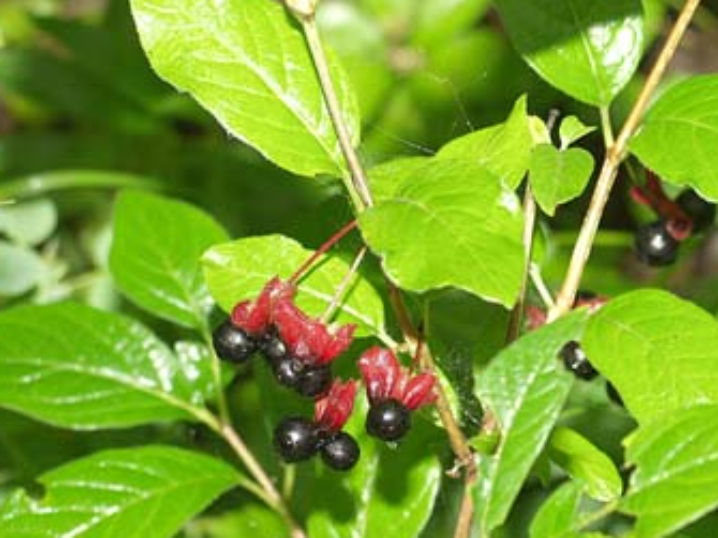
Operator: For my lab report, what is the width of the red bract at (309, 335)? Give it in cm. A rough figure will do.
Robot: 1 cm
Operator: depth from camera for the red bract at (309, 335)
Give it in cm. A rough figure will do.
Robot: 46 cm
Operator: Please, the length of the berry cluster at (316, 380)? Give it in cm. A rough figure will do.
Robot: 5 cm
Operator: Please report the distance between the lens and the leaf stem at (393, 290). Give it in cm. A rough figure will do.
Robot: 47 cm
